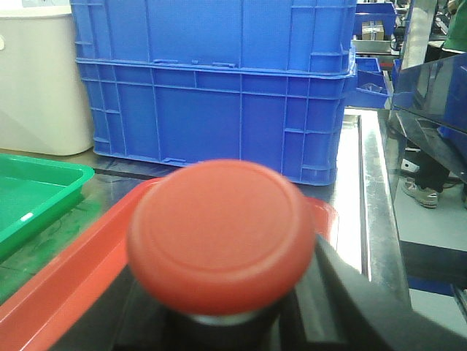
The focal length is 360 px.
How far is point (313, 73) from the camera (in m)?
0.462
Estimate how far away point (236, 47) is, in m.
0.484
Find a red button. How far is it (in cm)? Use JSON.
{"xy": [221, 235], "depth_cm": 7.2}
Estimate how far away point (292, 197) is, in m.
0.080
